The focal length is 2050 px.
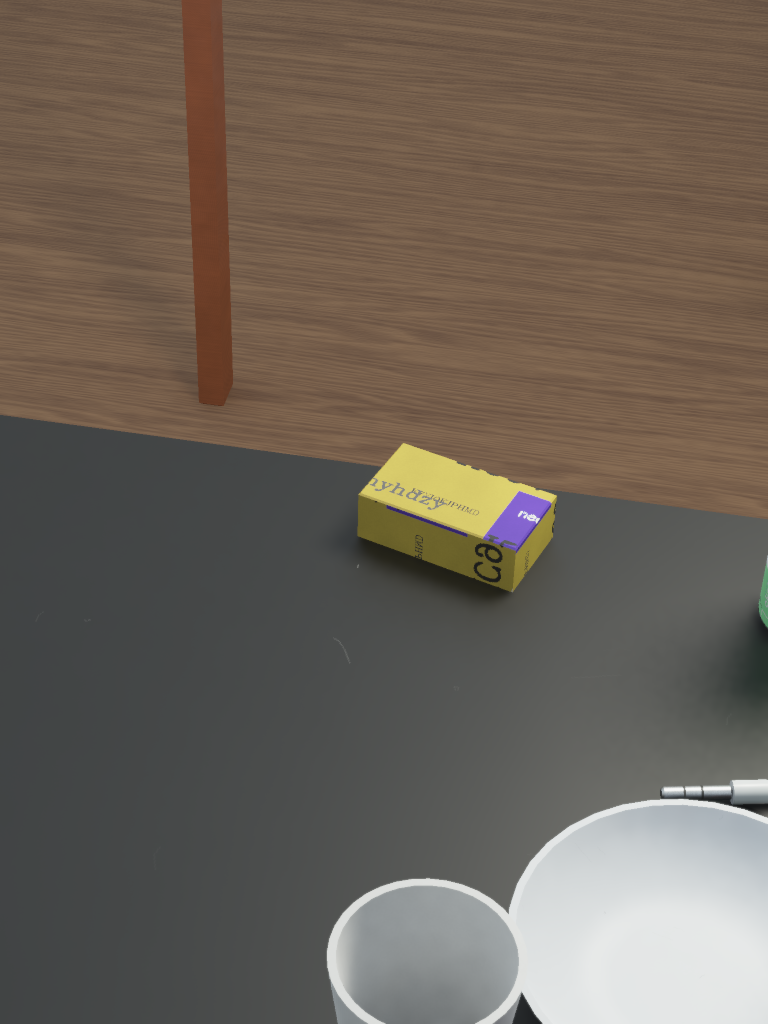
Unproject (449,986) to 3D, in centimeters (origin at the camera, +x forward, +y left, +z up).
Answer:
(74.1, -2.4, -17.1)

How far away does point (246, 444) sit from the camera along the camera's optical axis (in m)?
2.552

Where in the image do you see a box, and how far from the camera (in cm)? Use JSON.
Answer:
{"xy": [456, 516], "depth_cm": 96.3}

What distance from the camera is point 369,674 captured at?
3.016ft

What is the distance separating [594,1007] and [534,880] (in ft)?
0.173

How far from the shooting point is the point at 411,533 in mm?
972

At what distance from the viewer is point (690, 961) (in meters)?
0.796

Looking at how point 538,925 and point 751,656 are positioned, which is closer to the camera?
point 538,925

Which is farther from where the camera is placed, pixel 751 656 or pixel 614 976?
pixel 751 656

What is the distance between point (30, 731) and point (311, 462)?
0.732 ft

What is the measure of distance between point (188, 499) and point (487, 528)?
0.508ft

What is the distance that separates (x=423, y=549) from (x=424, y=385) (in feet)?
5.549

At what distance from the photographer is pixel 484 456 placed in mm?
2545

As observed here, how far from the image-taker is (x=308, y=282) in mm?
2834

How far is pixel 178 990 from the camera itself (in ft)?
2.574

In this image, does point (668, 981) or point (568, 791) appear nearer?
point (668, 981)

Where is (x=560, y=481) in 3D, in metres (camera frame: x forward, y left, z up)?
(2.510, -0.216, 0.037)

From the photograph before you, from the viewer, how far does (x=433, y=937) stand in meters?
0.730
